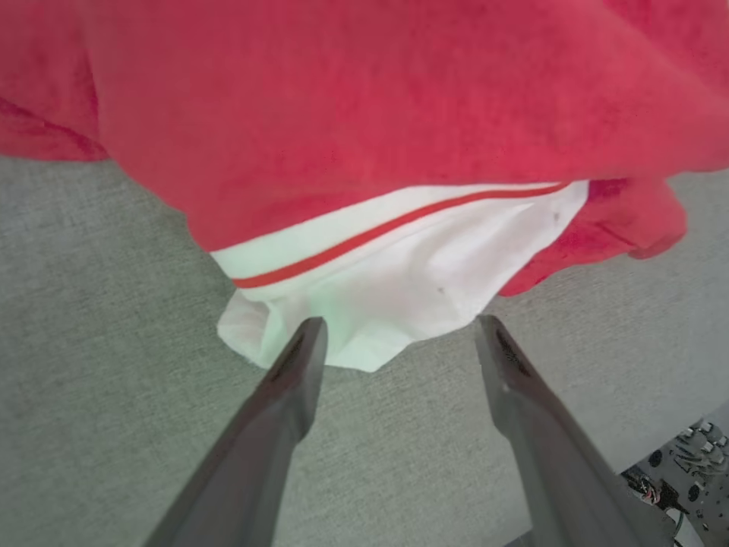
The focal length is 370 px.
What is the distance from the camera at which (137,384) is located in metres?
0.14

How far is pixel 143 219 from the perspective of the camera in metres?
0.13

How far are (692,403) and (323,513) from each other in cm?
20.6

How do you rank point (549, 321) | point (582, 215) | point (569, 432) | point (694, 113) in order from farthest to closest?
point (549, 321) → point (582, 215) → point (694, 113) → point (569, 432)

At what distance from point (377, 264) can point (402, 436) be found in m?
0.09

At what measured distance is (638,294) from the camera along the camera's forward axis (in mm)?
176

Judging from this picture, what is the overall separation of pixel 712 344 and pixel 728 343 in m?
0.01

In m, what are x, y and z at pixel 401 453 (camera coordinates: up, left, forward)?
(-0.076, -0.016, 0.159)

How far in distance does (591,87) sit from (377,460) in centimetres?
15.1

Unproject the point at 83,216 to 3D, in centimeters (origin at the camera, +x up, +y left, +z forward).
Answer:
(1.8, 9.1, 12.9)

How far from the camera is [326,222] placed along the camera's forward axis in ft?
0.33

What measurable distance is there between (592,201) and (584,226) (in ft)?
0.04

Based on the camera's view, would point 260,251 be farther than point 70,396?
No

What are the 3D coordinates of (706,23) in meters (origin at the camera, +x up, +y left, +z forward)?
(0.065, -0.088, 0.082)

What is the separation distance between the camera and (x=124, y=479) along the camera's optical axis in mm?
139

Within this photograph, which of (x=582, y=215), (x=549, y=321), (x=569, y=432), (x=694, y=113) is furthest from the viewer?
(x=549, y=321)

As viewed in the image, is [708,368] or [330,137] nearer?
[330,137]

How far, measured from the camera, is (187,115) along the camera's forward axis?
8.3 centimetres

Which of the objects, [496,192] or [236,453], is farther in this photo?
[496,192]

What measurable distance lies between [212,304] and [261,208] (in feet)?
0.19

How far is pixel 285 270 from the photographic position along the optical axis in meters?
0.11

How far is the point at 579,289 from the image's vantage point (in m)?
0.17

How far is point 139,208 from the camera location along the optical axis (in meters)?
0.13
